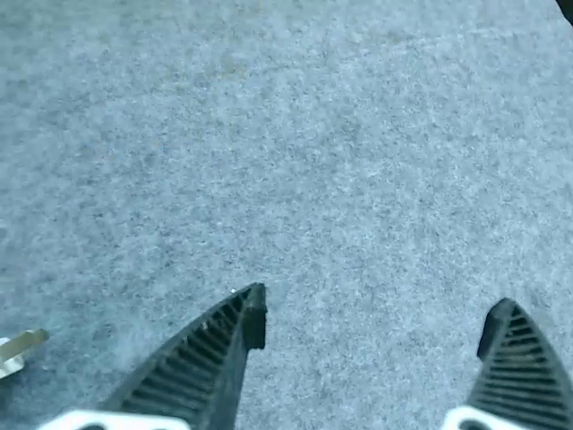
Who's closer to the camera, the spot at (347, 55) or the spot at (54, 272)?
The spot at (54, 272)

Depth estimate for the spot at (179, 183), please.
210 millimeters

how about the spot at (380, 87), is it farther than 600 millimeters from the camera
No

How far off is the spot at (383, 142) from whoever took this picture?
260 millimeters

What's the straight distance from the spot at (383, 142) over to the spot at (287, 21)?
103 millimeters

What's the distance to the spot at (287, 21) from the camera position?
268 millimeters

